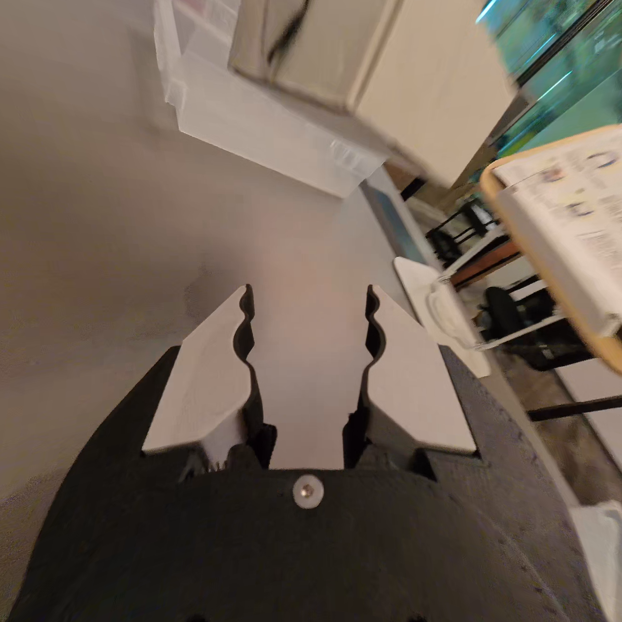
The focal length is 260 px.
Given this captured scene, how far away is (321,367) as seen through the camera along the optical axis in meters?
0.248

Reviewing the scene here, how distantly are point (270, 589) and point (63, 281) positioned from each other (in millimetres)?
201

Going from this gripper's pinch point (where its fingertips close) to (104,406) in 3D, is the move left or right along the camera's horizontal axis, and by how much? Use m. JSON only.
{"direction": "left", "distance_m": 0.115}

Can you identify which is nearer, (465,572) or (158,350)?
(465,572)

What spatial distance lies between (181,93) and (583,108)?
232.76 inches

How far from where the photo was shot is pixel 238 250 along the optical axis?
25.9 cm

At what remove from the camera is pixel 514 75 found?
409.6cm

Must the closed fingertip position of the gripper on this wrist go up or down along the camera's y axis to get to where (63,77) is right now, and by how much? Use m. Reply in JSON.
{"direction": "up", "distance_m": 0.197}

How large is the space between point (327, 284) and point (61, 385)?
0.806 ft

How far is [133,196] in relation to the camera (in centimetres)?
22.0

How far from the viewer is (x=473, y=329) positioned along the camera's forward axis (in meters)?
0.518

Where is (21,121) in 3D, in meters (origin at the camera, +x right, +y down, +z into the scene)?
(-0.217, -0.142, 0.195)

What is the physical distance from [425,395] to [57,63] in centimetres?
40.3

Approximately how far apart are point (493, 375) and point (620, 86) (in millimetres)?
5721

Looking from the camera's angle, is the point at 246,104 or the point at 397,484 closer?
the point at 397,484

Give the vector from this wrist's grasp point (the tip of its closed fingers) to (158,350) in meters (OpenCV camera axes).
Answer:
(-0.103, 0.041, 0.022)

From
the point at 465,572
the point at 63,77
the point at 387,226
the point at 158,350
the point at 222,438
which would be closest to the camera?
the point at 465,572

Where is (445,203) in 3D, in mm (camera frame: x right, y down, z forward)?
(2002, -1596, 3890)

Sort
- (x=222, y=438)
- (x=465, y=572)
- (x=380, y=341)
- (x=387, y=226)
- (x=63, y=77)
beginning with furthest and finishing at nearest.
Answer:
(x=387, y=226) > (x=63, y=77) > (x=380, y=341) > (x=222, y=438) > (x=465, y=572)

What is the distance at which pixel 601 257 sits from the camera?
1.011 ft

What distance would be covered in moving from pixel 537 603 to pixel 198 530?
2.06 inches

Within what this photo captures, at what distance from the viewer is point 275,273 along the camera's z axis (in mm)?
274

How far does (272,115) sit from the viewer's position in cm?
29.8

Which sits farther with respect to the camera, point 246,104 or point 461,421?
point 246,104

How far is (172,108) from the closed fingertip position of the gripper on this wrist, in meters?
0.315

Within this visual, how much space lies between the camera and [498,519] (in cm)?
4.9

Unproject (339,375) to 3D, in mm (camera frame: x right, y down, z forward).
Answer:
(28, 63, 256)
